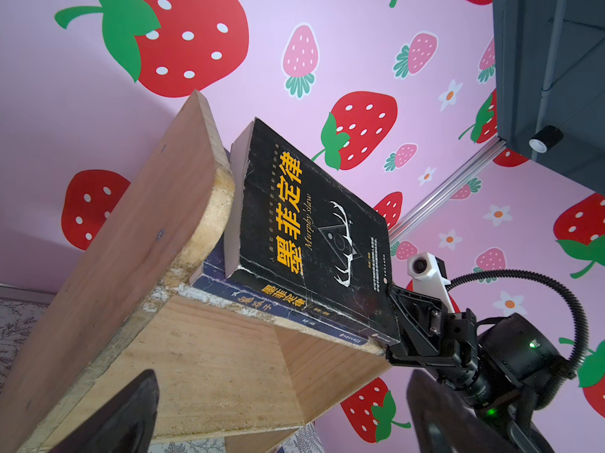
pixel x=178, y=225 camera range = 14.5 cm
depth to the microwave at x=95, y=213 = Can't see any microwave
